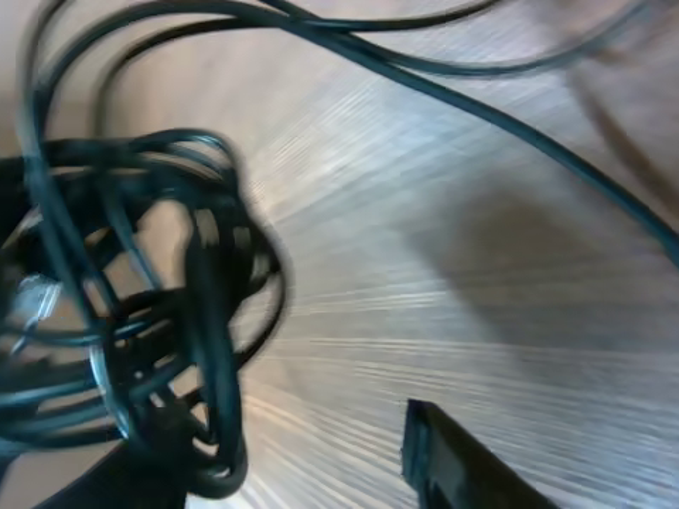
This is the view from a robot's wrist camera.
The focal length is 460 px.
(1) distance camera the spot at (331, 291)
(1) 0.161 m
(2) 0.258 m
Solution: 2
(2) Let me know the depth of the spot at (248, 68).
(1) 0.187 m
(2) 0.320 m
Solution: 2
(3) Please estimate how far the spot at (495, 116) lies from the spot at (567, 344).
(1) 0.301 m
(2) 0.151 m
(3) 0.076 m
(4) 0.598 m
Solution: 3
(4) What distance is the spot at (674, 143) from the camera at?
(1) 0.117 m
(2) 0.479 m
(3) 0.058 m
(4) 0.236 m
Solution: 1
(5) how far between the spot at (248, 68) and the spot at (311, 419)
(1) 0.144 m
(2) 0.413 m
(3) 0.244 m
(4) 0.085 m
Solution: 3
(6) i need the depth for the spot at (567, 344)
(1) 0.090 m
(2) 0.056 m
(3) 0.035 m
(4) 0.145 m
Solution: 4
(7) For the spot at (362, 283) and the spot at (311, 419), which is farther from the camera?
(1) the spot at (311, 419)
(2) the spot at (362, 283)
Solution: 1
